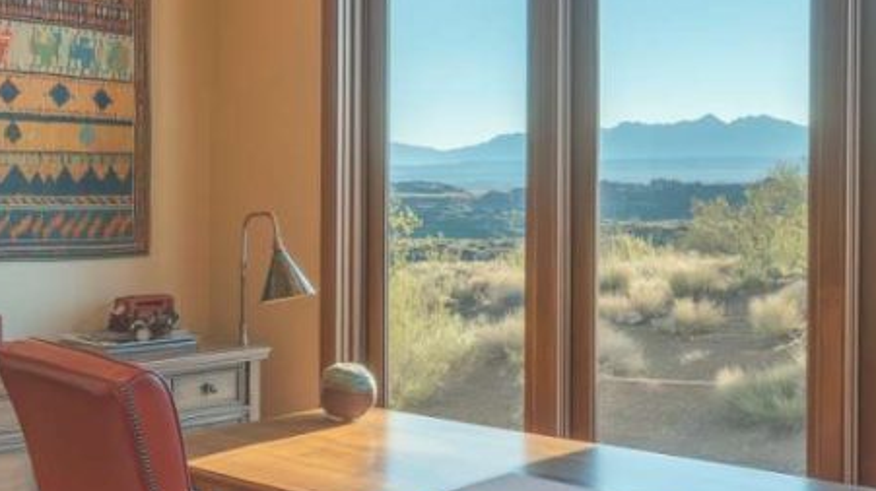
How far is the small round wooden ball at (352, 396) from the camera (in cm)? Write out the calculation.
Edges: (349, 362), (349, 423)
True span ≈ 14.3 cm
Apparent span = 423 − 362 = 61 px
Focal length ≈ 1230 px
Distance = focal length × true span / apparent span = 1230 × 14.3 / 61 = 288.3 cm
